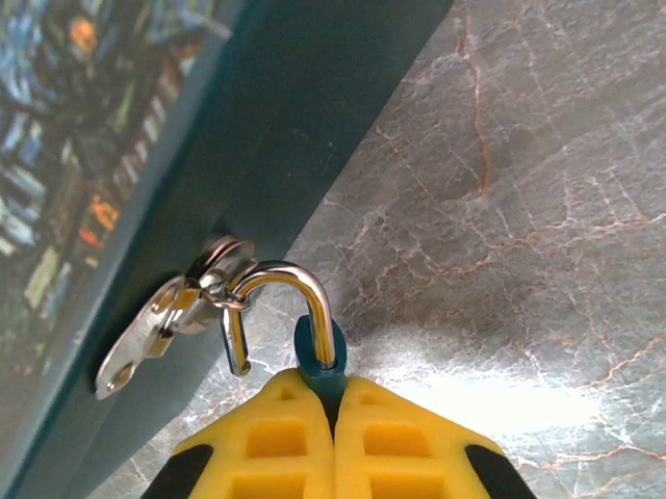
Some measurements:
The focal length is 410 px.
camera depth of the padlock seen at 308,348 ... 90mm.
the point at 590,66 distance from lens ... 91mm.
estimated depth of the marbled grey table seen at 520,208 ... 100mm.
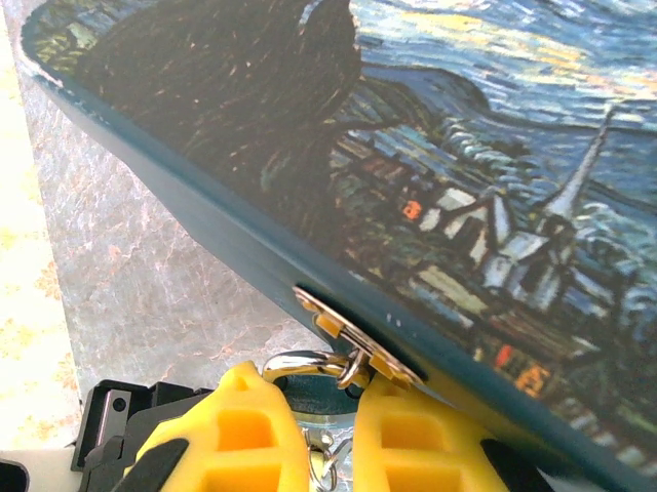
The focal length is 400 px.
camera depth of the point at 218,281 ... 312mm.
the point at 129,363 distance from lens ... 426mm.
estimated depth of the point at 401,74 ... 62mm.
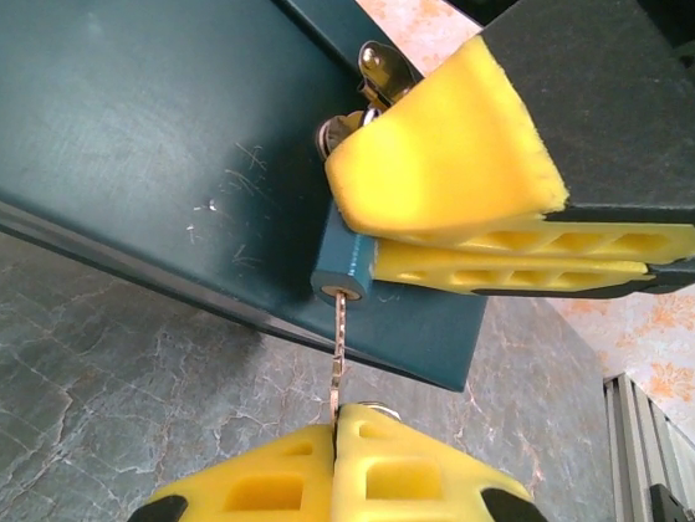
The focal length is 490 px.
camera depth of the box seen at 123,105 ... 84mm.
the point at 302,311 distance from lens ... 109mm.
estimated depth of the point at 546,378 ... 462mm.
